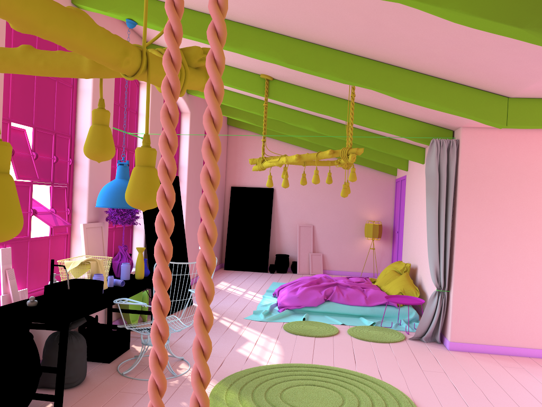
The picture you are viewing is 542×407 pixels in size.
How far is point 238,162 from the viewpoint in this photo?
12.6 metres

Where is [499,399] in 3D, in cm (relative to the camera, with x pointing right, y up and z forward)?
(226, -188, 463)

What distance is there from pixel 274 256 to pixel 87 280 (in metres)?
8.12

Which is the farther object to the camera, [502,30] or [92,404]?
[92,404]

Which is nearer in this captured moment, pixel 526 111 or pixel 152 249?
pixel 526 111

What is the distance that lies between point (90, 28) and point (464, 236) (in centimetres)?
591

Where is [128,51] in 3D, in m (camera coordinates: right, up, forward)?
(-0.36, 0.40, 1.20)

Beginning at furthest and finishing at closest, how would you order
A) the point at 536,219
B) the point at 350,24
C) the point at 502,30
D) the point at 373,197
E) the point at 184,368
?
the point at 373,197
the point at 536,219
the point at 184,368
the point at 350,24
the point at 502,30

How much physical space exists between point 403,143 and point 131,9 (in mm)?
5341

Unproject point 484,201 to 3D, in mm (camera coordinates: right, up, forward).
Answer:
(2770, 101, 6103)

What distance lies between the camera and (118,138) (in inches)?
265

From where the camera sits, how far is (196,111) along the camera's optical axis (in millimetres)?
9680

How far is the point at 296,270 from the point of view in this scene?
12184mm

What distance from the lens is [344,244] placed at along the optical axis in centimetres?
1229

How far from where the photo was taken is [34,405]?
4.02m

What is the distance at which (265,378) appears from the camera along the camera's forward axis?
473 cm

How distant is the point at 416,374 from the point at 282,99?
4015mm

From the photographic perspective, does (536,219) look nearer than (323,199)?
Yes

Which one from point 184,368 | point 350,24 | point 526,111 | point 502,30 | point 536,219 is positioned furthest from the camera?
point 536,219

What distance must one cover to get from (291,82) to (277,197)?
6042 mm

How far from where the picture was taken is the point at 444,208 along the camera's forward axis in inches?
245

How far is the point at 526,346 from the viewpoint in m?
6.05

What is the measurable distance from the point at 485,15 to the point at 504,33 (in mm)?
186
